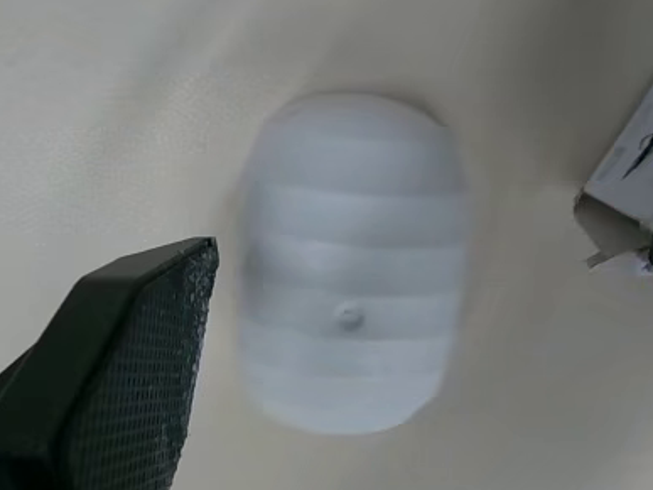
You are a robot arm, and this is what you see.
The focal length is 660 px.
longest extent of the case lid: 0.065 m
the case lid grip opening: 0.043 m
